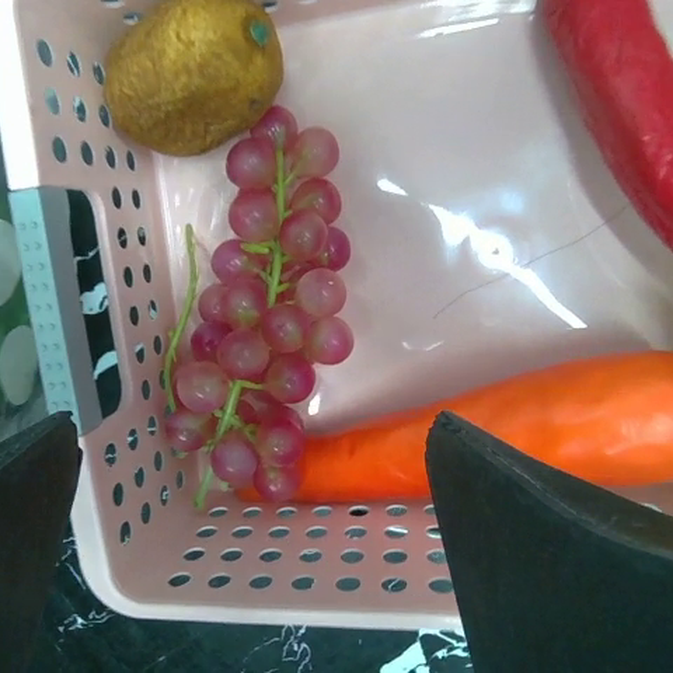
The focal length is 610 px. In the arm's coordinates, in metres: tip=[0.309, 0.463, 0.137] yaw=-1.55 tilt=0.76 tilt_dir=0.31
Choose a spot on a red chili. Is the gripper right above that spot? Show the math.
Red chili: pixel (610, 45)
Going straight down, the gripper lands at: (305, 362)
Gap right in the image: about 0.094 m
Gap up in the image: about 0.103 m
Image right, in the arm's axes = (cos(yaw), sin(yaw)) = (cos(-1.55), sin(-1.55)) = (0.021, -1.000)
Image up, in the arm's axes = (-sin(yaw), cos(yaw)) = (1.000, 0.021)
Move = gap right * image right + gap up * image up = 0.094 * (0.021, -1.000) + 0.103 * (1.000, 0.021) = (0.105, -0.092) m
New position = tip + move = (0.309, 0.463) + (0.105, -0.092) = (0.414, 0.371) m
Length of the move = sqrt(0.105^2 + (-0.092)^2) = 0.140 m
Lined up (within 0.02 m)? 0.140 >= 0.02, so no
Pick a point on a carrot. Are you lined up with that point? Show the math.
Carrot: pixel (614, 417)
Going straight down, the gripper lands at: (305, 362)
Gap right in the image: about 0.101 m
Gap up in the image: about -0.011 m
Image right, in the arm's axes = (cos(yaw), sin(yaw)) = (cos(-1.55), sin(-1.55)) = (0.021, -1.000)
Image up, in the arm's axes = (-sin(yaw), cos(yaw)) = (1.000, 0.021)
Move = gap right * image right + gap up * image up = 0.101 * (0.021, -1.000) + (-0.011) * (1.000, 0.021) = (-0.009, -0.101) m
New position = tip + move = (0.309, 0.463) + (-0.009, -0.101) = (0.300, 0.362) m
Length of the move = sqrt((-0.009)^2 + (-0.101)^2) = 0.101 m
Lined up (within 0.02 m)? 0.101 >= 0.02, so no
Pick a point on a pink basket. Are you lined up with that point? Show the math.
Pink basket: pixel (512, 274)
Going straight down, the gripper lands at: (305, 362)
Gap right in the image: about 0.075 m
Gap up in the image: about 0.032 m
Image right, in the arm's axes = (cos(yaw), sin(yaw)) = (cos(-1.55), sin(-1.55)) = (0.021, -1.000)
Image up, in the arm's axes = (-sin(yaw), cos(yaw)) = (1.000, 0.021)
Move = gap right * image right + gap up * image up = 0.075 * (0.021, -1.000) + 0.032 * (1.000, 0.021) = (0.034, -0.074) m
New position = tip + move = (0.309, 0.463) + (0.034, -0.074) = (0.343, 0.389) m
Length of the move = sqrt(0.034^2 + (-0.074)^2) = 0.081 m
Lined up (within 0.02 m)? 0.081 >= 0.02, so no
